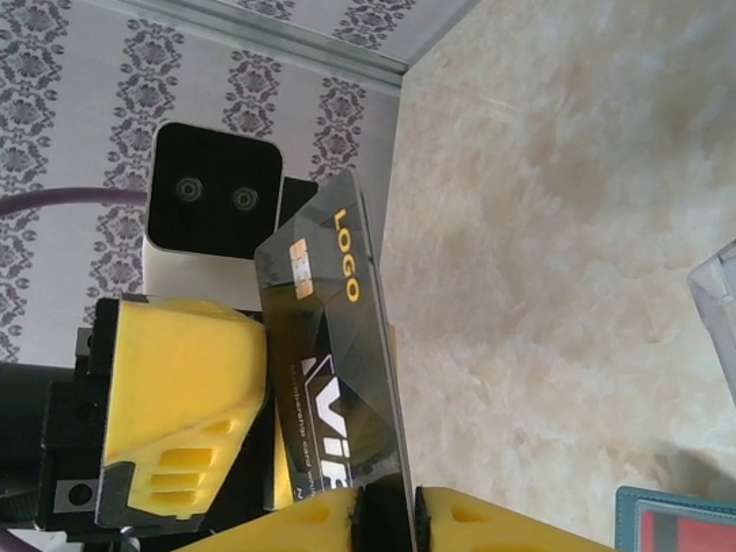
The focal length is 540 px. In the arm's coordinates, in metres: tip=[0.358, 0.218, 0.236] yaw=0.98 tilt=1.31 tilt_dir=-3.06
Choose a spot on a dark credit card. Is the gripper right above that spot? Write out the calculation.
Dark credit card: at (329, 347)
Going straight down, the gripper lands at: (394, 513)
Offset right in the picture ≈ 0.001 m
Offset up in the picture ≈ 0.029 m
Picture right, in the arm's axes = (cos(yaw), sin(yaw)) = (cos(0.98), sin(0.98)) = (0.557, 0.830)
Picture up, in the arm's axes = (-sin(yaw), cos(yaw)) = (-0.830, 0.557)
Move = offset right * picture right + offset up * picture up = 0.001 * (0.557, 0.830) + 0.029 * (-0.830, 0.557) = (-0.024, 0.017) m
Target = tip + move = (0.358, 0.218) + (-0.024, 0.017) = (0.334, 0.235) m
Distance to move = sqrt((-0.024)^2 + 0.017^2) = 0.029 m
Lined up (within 0.02 m)? 0.029 >= 0.02, so no
